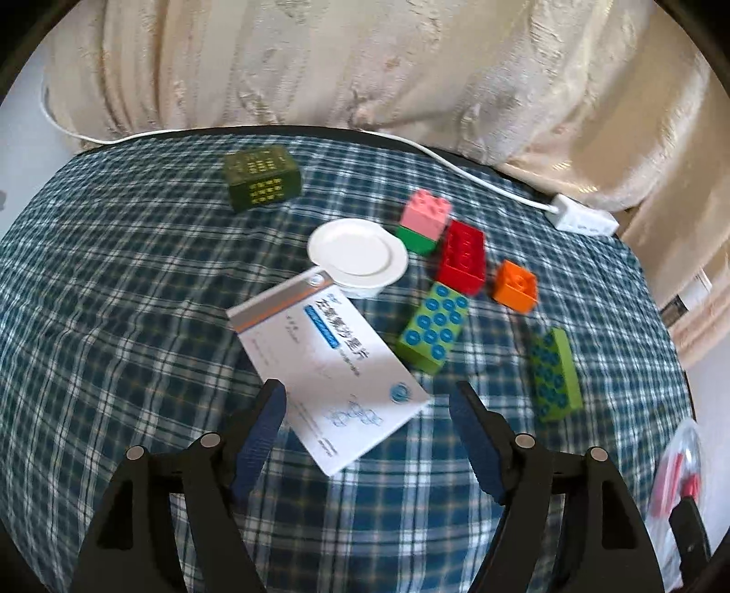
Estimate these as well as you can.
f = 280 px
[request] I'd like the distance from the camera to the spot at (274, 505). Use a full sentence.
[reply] Measured from the camera, the spot at (274, 505) is 0.108 metres away.
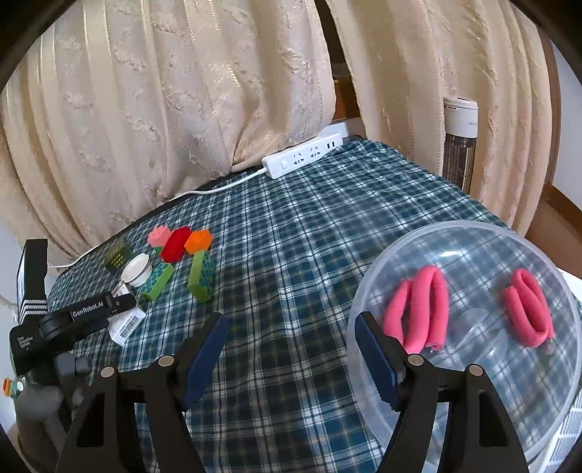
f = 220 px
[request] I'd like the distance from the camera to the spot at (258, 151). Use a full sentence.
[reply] Measured from the camera, the spot at (258, 151) is 0.455 metres away.
